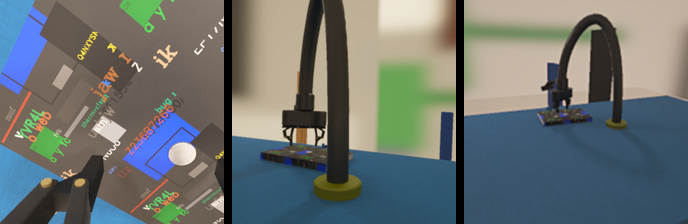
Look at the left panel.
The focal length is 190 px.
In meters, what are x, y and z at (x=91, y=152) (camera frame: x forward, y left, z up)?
(0.138, 0.013, -0.028)

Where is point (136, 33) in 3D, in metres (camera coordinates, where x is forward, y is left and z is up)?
(0.100, -0.013, 0.041)

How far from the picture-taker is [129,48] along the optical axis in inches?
4.08

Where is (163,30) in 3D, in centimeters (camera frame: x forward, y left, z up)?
(9.7, -2.7, 4.2)

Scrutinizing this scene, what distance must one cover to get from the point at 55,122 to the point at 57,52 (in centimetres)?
4.5

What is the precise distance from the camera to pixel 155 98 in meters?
0.113

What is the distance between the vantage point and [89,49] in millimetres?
108

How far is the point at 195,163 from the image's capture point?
127 millimetres

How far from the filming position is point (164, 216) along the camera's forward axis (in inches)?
6.05

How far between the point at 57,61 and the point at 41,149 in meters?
0.064

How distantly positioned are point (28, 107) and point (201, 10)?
4.48 inches

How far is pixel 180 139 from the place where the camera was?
0.399 ft

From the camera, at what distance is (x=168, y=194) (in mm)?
143

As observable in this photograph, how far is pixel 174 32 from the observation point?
96mm
